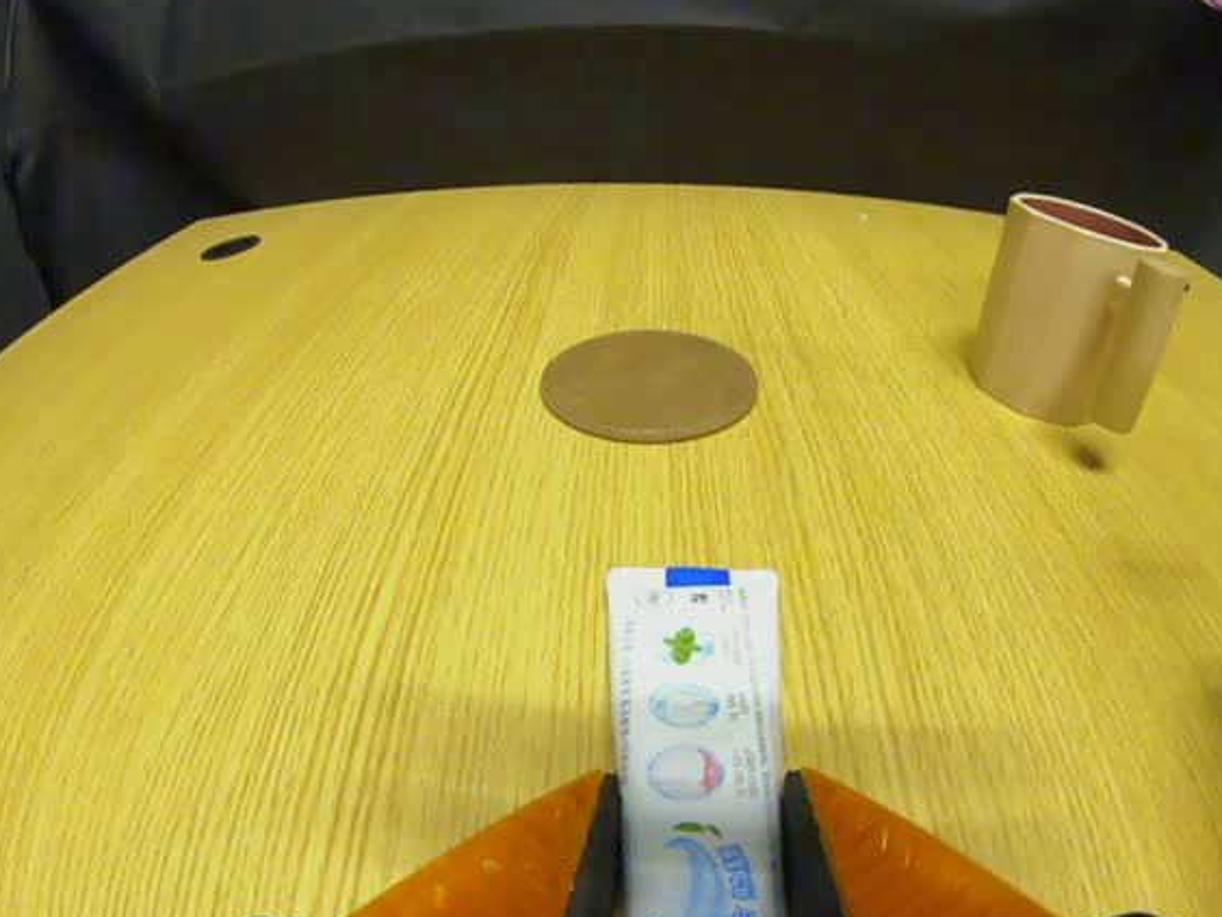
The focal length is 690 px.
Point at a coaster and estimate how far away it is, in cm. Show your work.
Pixel: (648, 386)
Opposite edges: (540, 386), (757, 386)
Apparent size = 757 − 540 = 217 px
Physical size ≈ 9.4 cm
Depth = focal length × physical size / apparent size = 690 × 9.4 / 217 = 29.9 cm
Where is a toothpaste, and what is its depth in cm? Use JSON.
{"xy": [696, 796], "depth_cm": 12.8}
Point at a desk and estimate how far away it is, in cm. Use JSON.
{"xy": [239, 579], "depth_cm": 19.6}
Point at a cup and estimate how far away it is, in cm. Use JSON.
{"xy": [1073, 311], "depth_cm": 24.9}
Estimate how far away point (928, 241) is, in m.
0.481
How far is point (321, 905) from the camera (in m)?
0.120
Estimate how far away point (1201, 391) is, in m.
0.334
